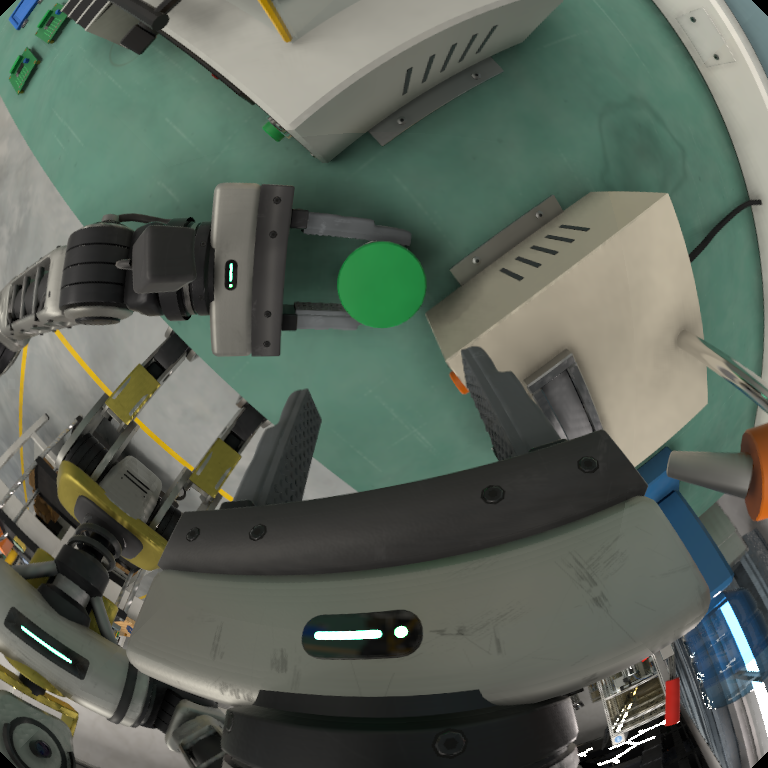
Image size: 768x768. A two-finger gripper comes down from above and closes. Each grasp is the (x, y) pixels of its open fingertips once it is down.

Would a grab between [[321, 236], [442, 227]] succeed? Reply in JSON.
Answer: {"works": false, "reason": "slips"}

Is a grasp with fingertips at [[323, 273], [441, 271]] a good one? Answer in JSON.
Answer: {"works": true}

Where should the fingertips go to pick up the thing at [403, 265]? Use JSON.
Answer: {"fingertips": [[329, 280], [436, 277]]}

